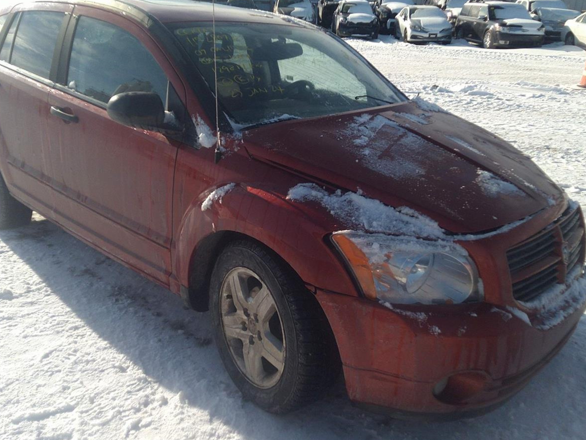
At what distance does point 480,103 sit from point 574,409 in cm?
726

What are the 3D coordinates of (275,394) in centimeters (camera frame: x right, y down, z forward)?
(-8, 76, 239)

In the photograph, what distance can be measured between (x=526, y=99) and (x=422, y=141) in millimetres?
7531

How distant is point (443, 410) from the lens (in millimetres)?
2087

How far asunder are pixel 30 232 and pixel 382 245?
10.9 feet

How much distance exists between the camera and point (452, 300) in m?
2.06

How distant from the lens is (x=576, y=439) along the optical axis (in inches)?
92.9

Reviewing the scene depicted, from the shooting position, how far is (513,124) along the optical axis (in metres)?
7.69

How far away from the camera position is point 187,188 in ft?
8.66

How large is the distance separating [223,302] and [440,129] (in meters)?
1.53

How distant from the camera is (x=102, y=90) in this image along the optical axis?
10.2 feet

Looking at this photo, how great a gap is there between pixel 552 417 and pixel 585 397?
0.24 meters

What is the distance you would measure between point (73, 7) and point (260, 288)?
2.30 m

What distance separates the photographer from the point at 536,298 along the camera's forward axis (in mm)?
2268

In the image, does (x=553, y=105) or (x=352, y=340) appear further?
(x=553, y=105)

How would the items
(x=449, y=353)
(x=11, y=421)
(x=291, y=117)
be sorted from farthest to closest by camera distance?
(x=291, y=117), (x=11, y=421), (x=449, y=353)

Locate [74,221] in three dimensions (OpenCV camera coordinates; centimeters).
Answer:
(-135, 1, 339)

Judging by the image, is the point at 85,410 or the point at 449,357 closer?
the point at 449,357

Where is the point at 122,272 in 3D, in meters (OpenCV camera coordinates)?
(-1.17, 0.36, 3.77)

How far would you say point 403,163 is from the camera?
8.22 ft

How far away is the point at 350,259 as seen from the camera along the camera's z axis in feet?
6.80

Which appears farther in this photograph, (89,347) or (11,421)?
(89,347)

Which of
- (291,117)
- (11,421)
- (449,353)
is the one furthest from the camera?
(291,117)
